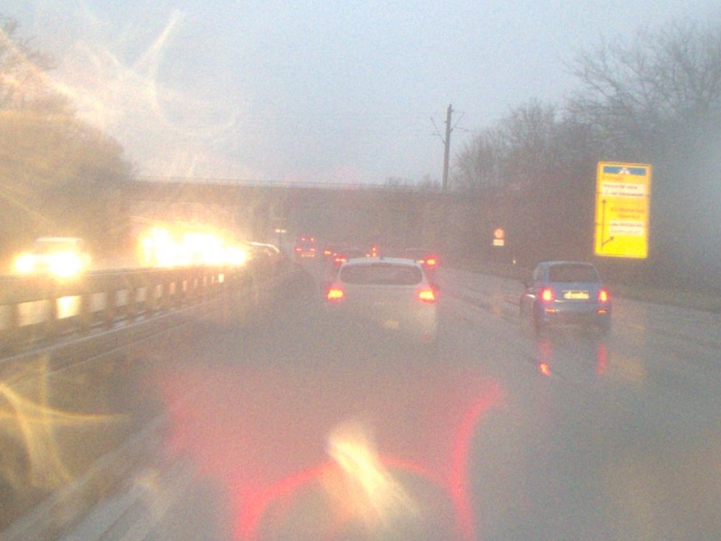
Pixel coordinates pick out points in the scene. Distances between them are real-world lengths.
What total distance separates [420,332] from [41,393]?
6.75 metres

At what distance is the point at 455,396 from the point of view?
17827 millimetres

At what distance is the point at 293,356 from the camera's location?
17.8m

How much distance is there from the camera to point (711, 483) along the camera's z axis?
192 feet

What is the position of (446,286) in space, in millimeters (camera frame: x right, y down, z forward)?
(1200, 213, 17841)

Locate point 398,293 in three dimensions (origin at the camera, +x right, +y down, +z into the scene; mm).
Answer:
(536, 309, 17896)

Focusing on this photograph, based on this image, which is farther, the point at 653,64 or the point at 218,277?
the point at 653,64

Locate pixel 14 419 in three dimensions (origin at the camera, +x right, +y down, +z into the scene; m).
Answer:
(-2.86, 1.17, 10.76)

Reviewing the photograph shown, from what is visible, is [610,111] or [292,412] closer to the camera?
[292,412]

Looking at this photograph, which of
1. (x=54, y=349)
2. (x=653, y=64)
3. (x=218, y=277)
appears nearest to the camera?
(x=54, y=349)

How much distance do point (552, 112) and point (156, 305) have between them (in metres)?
45.0

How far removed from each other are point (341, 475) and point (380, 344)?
71.0 inches

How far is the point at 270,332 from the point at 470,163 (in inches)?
1726

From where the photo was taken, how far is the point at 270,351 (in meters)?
17.8

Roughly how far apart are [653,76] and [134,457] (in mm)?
52927

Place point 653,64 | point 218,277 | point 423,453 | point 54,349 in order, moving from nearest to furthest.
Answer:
1. point 54,349
2. point 423,453
3. point 218,277
4. point 653,64

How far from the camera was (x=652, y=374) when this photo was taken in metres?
59.7

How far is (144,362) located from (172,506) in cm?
920

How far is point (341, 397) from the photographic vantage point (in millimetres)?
17799

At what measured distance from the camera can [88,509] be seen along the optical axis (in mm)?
7728

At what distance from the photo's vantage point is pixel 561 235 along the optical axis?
198 feet

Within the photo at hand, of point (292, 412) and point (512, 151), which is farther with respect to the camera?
point (512, 151)

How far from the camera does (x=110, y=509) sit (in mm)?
7787
